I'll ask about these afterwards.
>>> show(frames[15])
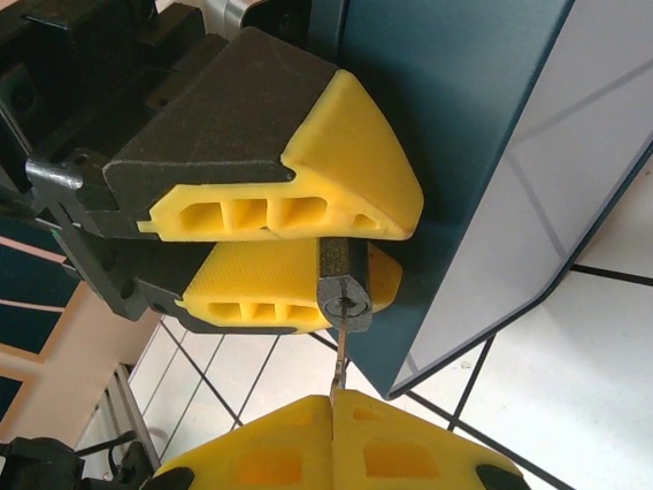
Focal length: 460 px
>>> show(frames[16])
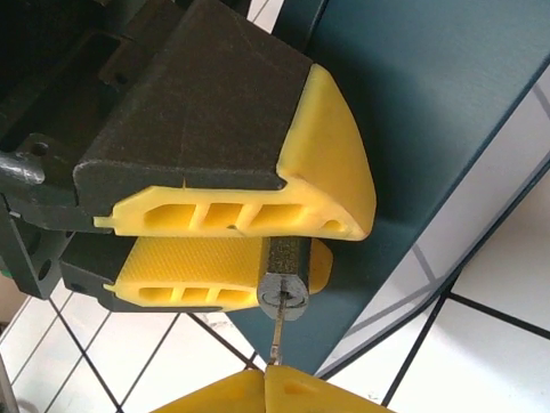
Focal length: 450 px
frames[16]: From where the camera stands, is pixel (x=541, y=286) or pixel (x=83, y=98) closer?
pixel (x=83, y=98)

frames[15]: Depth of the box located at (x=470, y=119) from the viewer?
10.6 centimeters

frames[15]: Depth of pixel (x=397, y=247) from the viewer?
14.0 centimeters

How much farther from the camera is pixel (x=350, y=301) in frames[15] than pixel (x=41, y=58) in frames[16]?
2.6 centimeters

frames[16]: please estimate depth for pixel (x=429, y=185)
11.2 centimeters

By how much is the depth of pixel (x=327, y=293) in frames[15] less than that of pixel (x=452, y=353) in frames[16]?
12.6 centimeters

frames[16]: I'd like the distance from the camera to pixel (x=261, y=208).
9.9 centimeters

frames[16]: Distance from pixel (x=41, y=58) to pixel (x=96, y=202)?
3.2 centimeters

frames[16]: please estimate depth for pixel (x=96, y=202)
8.5 centimeters

